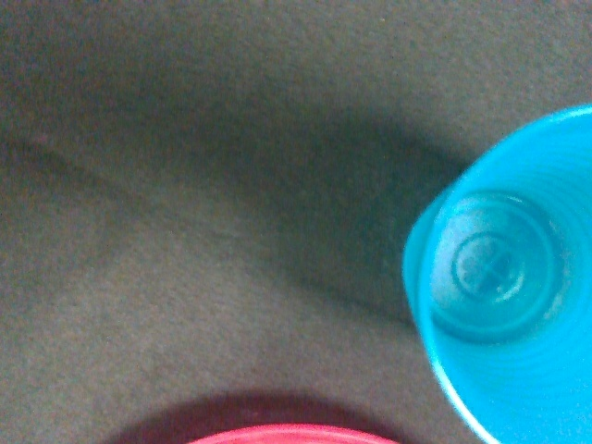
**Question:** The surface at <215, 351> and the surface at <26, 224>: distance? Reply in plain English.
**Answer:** About 0.080 meters apart.

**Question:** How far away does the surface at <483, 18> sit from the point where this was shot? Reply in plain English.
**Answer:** It's 0.195 meters away.

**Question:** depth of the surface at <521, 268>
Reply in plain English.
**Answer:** Somewhere near 0.194 meters.

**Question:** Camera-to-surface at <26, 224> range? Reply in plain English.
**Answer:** It's 0.199 meters away.

